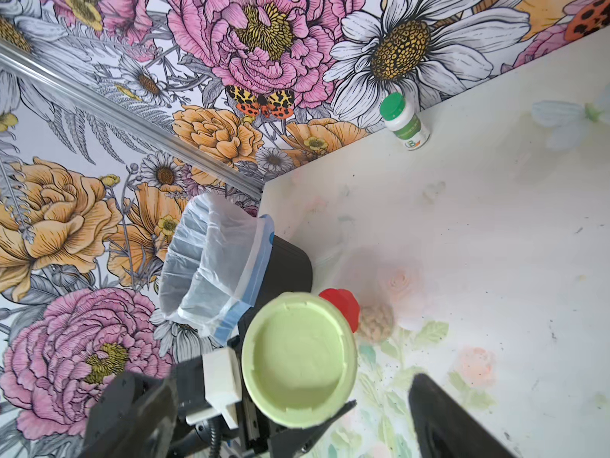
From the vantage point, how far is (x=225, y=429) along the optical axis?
0.691 ft

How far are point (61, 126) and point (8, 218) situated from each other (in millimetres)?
234

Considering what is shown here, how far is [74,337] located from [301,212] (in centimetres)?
62.7

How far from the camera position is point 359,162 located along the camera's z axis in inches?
24.05

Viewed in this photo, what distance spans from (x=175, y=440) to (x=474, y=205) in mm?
462

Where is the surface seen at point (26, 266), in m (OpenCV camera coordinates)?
(-0.627, 0.079, 0.541)

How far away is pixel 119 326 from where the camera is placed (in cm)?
64.1

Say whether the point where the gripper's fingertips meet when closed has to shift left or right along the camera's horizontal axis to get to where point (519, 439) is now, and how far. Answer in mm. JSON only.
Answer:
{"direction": "right", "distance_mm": 243}

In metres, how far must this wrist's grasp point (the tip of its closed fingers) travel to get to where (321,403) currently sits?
0.072

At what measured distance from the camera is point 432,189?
462mm

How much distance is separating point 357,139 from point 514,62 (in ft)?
0.999

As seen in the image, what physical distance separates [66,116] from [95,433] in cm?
73.0

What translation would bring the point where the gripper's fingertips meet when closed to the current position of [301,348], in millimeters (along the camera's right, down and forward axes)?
(1, 20, 75)

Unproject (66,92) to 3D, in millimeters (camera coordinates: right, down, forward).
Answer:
(-588, -313, 614)

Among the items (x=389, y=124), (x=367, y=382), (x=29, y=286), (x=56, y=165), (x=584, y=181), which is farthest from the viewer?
(x=56, y=165)

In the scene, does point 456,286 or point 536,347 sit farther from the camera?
point 456,286

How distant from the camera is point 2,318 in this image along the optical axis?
1.671ft

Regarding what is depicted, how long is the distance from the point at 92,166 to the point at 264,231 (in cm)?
53.1

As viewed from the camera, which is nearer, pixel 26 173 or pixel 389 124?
pixel 389 124

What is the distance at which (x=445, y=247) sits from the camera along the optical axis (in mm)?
414

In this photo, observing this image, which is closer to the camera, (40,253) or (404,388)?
(404,388)

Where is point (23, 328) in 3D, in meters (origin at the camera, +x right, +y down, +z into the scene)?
(-0.624, 0.203, 0.528)

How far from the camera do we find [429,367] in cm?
37.3

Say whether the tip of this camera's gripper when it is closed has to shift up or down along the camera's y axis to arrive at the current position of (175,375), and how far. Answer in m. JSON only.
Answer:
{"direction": "down", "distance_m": 0.043}

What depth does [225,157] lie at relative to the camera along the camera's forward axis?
83.2 centimetres

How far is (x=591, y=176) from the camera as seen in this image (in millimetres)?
325

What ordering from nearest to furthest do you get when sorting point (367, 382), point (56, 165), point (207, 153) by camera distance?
point (367, 382), point (56, 165), point (207, 153)
